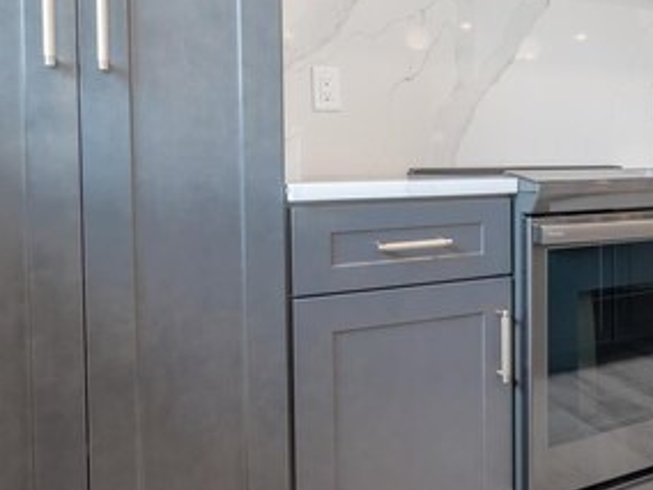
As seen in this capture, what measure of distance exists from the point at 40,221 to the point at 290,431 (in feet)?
1.90

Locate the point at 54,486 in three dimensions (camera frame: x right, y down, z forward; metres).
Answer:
(-0.43, 0.39, 1.22)

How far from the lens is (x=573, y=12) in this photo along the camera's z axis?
2.02 m

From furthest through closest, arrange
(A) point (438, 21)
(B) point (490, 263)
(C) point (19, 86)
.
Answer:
(A) point (438, 21)
(B) point (490, 263)
(C) point (19, 86)

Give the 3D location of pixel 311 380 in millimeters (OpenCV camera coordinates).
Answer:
(-13, 255, 1276)

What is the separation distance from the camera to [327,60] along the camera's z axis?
1838 mm

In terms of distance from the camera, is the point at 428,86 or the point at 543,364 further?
the point at 428,86

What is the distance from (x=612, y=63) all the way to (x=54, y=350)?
6.40 ft

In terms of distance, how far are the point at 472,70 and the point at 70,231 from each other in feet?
4.34

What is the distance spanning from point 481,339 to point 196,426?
581 millimetres

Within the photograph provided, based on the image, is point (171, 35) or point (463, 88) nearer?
point (171, 35)

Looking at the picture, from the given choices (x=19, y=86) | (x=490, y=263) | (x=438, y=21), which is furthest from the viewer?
(x=438, y=21)

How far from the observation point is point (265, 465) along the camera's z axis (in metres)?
1.28

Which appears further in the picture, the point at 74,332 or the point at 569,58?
the point at 569,58

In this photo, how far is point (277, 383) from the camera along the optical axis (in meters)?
1.27

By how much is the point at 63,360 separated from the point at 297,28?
1077mm

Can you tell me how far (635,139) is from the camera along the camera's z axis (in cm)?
217

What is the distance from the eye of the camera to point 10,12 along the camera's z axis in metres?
1.10

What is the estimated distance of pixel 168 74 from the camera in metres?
1.17

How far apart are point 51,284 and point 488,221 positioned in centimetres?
82

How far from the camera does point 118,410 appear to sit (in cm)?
121

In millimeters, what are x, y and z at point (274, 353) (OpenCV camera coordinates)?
(-82, 198, 1261)

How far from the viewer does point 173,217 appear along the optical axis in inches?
47.1
